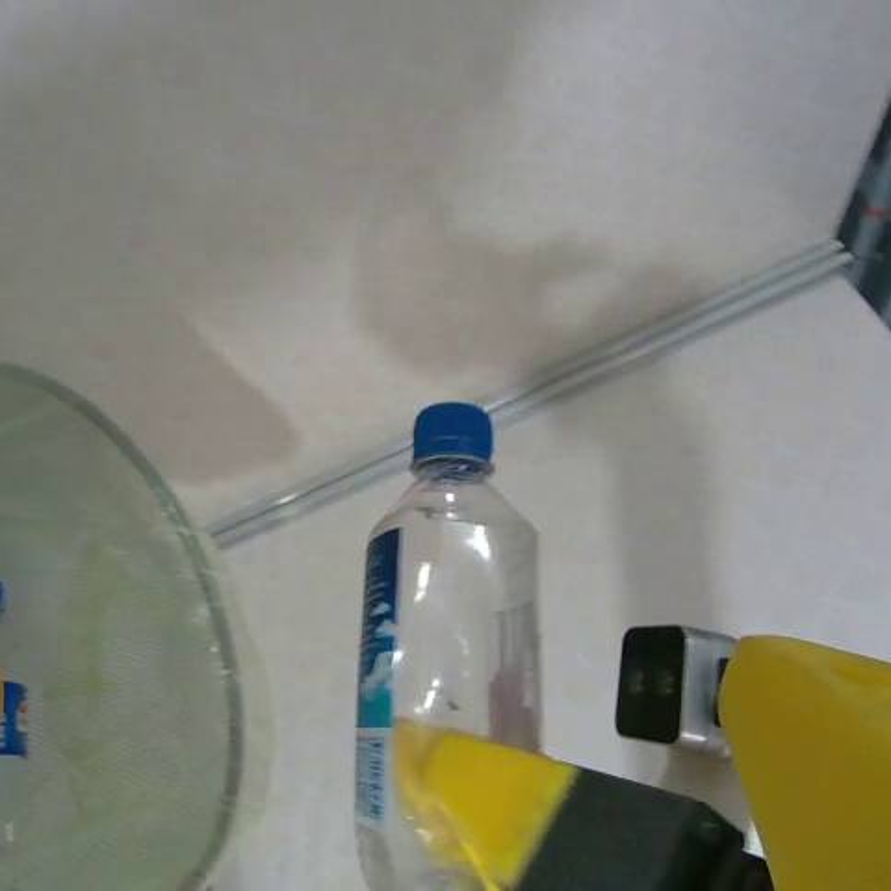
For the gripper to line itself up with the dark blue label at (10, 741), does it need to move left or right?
Left.
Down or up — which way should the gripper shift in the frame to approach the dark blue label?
Down.
